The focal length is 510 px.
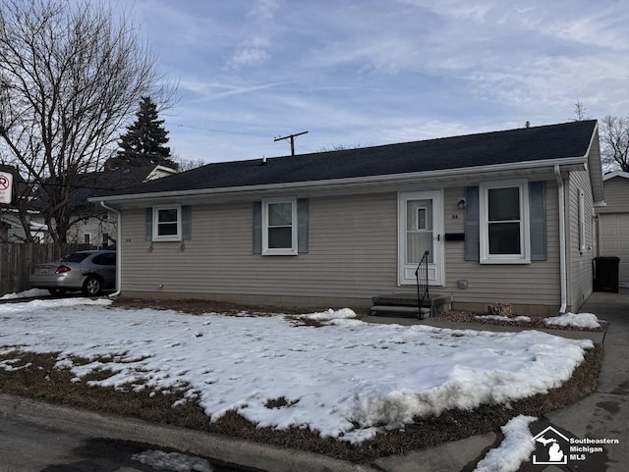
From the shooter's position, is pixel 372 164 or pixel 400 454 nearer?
pixel 400 454

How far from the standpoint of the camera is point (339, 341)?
7.13 meters

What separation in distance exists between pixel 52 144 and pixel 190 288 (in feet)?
27.6

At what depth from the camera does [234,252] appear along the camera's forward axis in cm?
1251

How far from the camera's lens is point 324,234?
37.5ft

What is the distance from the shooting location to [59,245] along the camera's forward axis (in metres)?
17.0

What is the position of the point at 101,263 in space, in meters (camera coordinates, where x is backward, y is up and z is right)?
(-15.55, -0.84, -6.49)

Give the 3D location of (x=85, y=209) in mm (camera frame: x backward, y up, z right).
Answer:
(-20875, 1086, -9393)

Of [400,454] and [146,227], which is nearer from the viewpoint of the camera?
[400,454]

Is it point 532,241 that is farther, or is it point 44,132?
point 44,132

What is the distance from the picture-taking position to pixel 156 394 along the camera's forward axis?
16.5 feet

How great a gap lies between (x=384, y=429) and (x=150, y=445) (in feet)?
6.36

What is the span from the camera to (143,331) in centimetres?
835

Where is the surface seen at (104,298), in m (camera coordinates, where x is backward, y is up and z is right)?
(-13.27, -1.64, -5.46)

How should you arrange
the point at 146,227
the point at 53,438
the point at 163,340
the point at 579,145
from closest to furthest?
the point at 53,438
the point at 163,340
the point at 579,145
the point at 146,227

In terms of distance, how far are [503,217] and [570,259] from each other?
4.53 ft

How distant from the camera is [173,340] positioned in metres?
7.48

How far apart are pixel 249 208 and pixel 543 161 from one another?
6613 mm

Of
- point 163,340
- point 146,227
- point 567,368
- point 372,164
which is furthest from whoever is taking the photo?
point 146,227

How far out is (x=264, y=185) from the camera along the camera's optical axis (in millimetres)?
11562

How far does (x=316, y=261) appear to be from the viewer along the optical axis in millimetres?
11500

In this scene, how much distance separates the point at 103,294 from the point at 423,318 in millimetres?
10718

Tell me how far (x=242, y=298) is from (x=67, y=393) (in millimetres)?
7206
